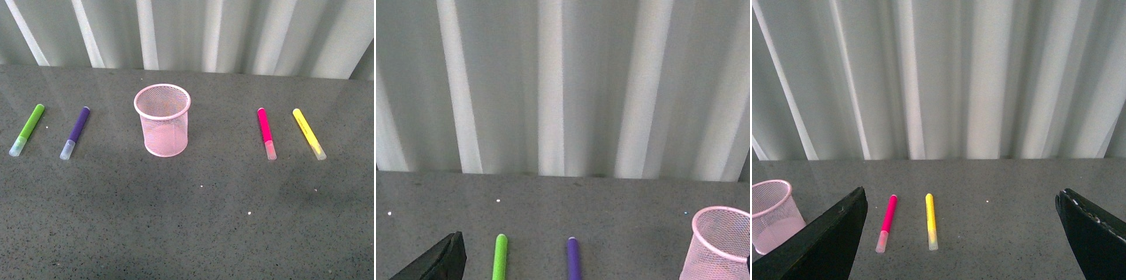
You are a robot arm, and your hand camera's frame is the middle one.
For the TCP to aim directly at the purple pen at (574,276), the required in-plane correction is 0 cm left and 26 cm down.
